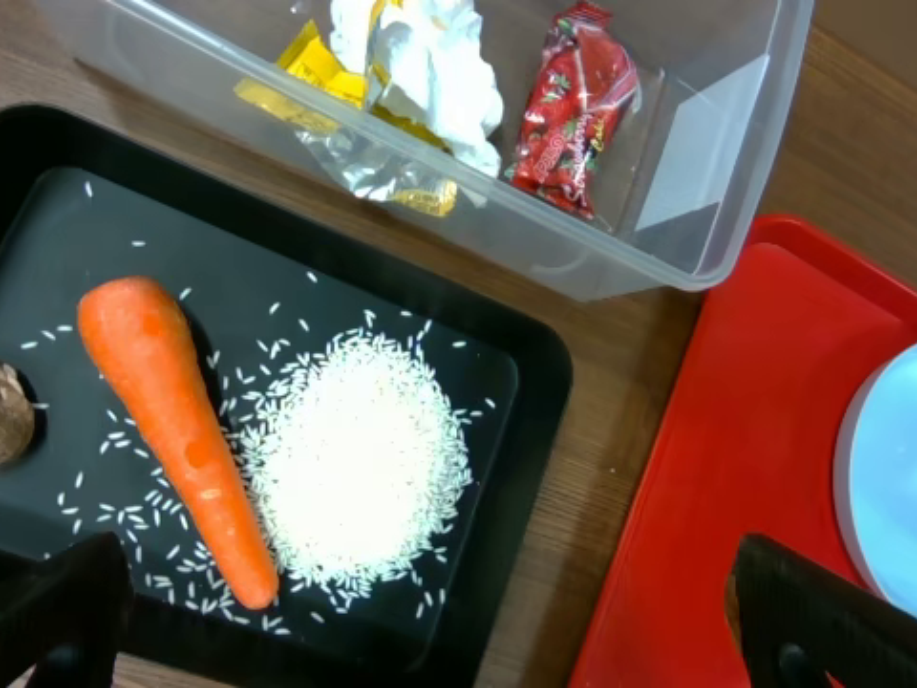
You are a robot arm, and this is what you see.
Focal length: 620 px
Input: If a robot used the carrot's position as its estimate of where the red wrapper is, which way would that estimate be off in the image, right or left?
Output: left
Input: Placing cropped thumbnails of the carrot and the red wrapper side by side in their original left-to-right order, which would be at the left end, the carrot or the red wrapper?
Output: the carrot
